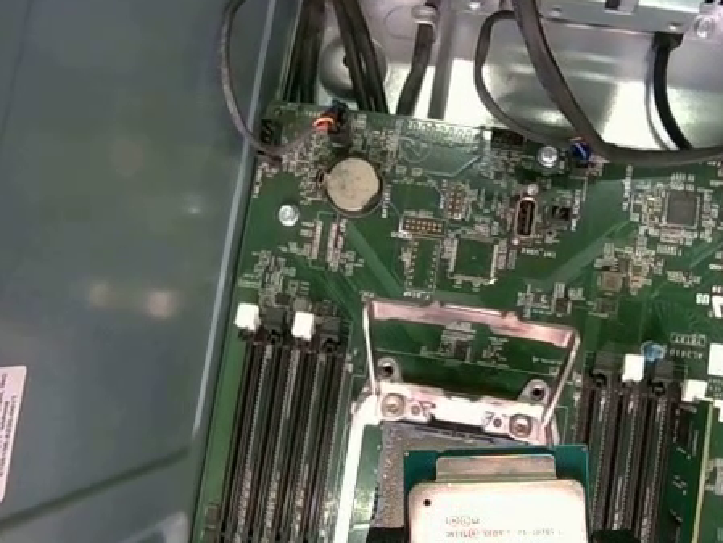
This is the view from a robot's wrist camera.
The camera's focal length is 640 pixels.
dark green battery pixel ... not in the image
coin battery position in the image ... x=355, y=184
